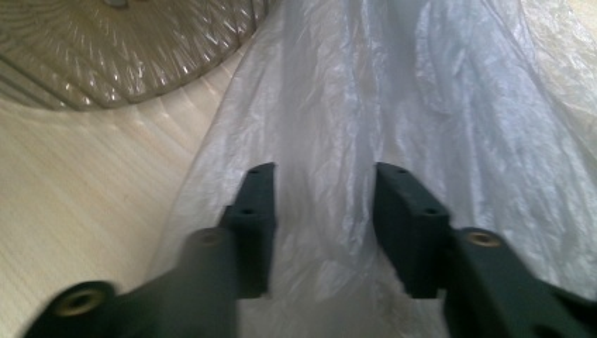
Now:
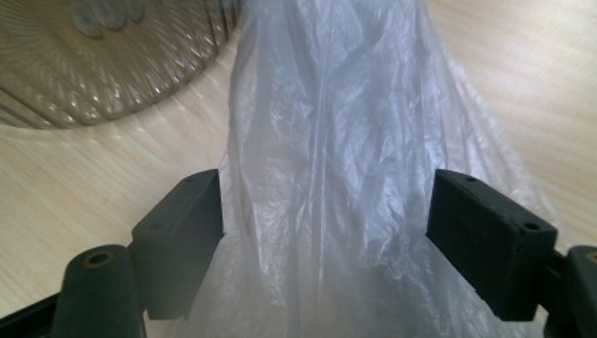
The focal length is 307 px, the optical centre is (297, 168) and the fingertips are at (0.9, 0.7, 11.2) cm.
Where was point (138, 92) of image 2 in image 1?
[164, 71]
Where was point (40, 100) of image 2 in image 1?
[55, 80]
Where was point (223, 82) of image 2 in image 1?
[258, 63]
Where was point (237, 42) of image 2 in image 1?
[281, 16]
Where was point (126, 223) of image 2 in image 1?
[146, 222]
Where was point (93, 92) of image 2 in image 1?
[114, 70]
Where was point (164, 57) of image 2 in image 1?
[194, 31]
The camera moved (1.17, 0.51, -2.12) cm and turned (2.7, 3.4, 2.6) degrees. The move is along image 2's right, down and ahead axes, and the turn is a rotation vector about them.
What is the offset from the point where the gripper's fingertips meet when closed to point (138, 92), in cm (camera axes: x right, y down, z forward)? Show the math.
In image 1: (164, 71)
Lens distortion: small
Without the rotation = (164, 71) rotated by (-2.7, -3.4, -2.6) degrees = (140, 91)
Disparity in x = 140 - 138 = 2 px, too small to triangulate
Depth ≈ 15.0 cm
Right of the camera = (x - centre x) × depth / focal length = (138 - 297) × 15.0 / 307 = -7.8 cm
Down from the camera = (y - centre y) × depth / focal length = (92 - 168) × 15.0 / 307 = -3.7 cm
Offset = (right, down, depth) - fingertips = (-7.8, -3.7, 15.0) - (0.9, 0.7, 11.2) = (-8.7, -4.4, 3.8) cm
Would closing now pinch that exact spot? no
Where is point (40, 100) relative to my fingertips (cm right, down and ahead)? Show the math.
In image 1: (55, 80)
Lens distortion: small
Without the rotation = (55, 80) rotated by (-2.7, -3.4, -2.6) degrees = (23, 103)
Disparity in x = 23 - 40 = -17 px
Pixels from centre = 23 - 297 = -274 px
Depth = (focal length × move right - pixels from centre × move ahead) / disparity = (307 × 1.17 - (-274) × (-2.12)) / (-17) = (359.19 - 580.88) / (-17) = -221.69 / (-17) = 13.0 cm
Right of the camera = (x - centre x) × depth / focal length = (40 - 297) × 13.0 / 307 = -10.9 cm
Down from the camera = (y - centre y) × depth / focal length = (100 - 168) × 13.0 / 307 = -2.9 cm
Offset = (right, down, depth) - fingertips = (-10.9, -2.9, 13.0) - (0.9, 0.7, 11.2) = (-11.8, -3.6, 1.8) cm
Would closing now pinch that exact spot? no
